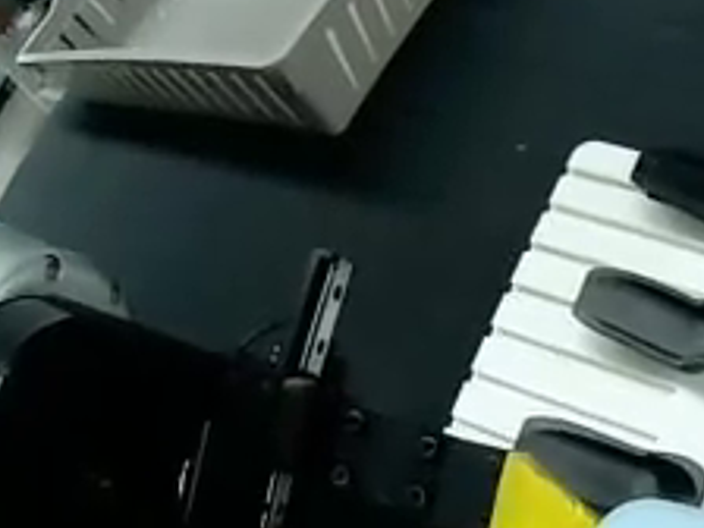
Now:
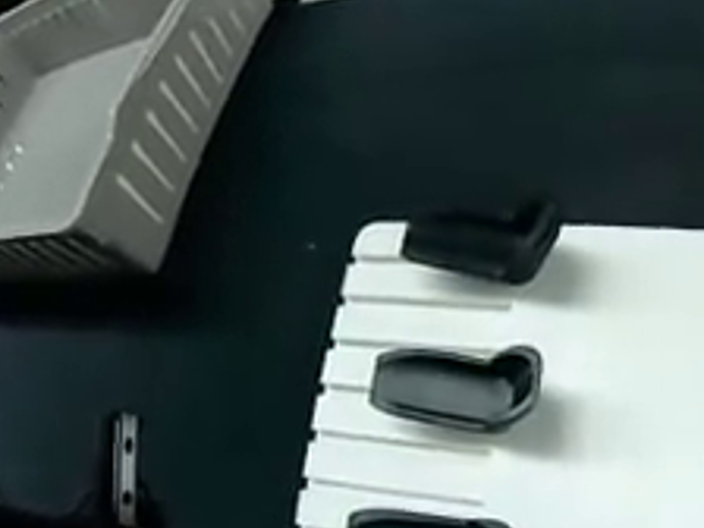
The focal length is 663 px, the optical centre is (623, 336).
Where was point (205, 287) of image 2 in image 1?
[394, 162]
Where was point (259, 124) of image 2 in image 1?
[476, 17]
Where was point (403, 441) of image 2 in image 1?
[589, 359]
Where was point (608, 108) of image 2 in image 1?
out of view
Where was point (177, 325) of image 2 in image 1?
[354, 192]
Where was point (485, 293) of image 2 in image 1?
[701, 237]
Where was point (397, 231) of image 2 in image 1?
[624, 155]
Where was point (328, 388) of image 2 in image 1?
[516, 289]
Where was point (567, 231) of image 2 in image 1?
out of view
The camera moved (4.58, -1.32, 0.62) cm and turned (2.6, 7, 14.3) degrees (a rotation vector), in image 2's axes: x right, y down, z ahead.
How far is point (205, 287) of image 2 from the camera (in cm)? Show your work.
Same point in image 1: (394, 162)
Lens distortion: too large to triangulate
Depth by eye: about 29.5 cm
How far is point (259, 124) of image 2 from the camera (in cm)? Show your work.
Same point in image 1: (476, 17)
Lens distortion: too large to triangulate
Depth by eye: about 33.5 cm
